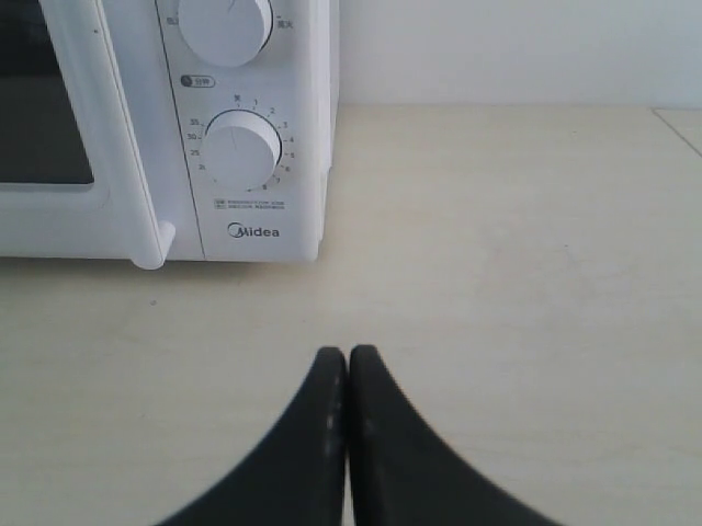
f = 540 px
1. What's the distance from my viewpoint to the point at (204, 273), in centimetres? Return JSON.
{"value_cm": 40.5}
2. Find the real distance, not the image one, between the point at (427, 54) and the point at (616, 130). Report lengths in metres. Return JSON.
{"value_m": 0.227}
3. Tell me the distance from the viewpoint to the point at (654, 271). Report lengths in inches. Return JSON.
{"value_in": 16.1}
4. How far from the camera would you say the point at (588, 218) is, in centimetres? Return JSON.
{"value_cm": 46.6}
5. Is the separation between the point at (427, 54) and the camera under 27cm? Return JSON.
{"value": false}
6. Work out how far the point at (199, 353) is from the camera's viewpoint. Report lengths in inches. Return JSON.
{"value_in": 13.5}
